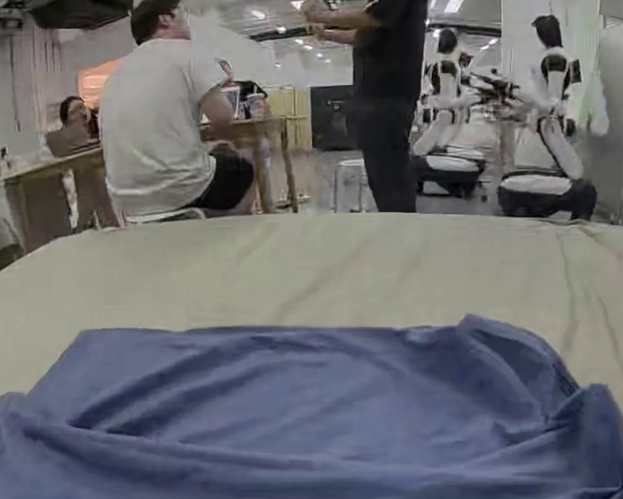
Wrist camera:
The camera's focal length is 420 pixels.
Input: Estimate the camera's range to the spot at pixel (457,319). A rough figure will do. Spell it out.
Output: Forty-nine centimetres
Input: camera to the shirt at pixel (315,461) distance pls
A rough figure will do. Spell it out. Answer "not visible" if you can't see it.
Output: Twenty-eight centimetres
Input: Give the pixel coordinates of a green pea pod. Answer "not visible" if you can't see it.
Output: not visible
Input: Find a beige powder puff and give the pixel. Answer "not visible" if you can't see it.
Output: not visible
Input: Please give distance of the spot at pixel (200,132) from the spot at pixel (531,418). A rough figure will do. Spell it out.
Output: One hundred sixty-five centimetres
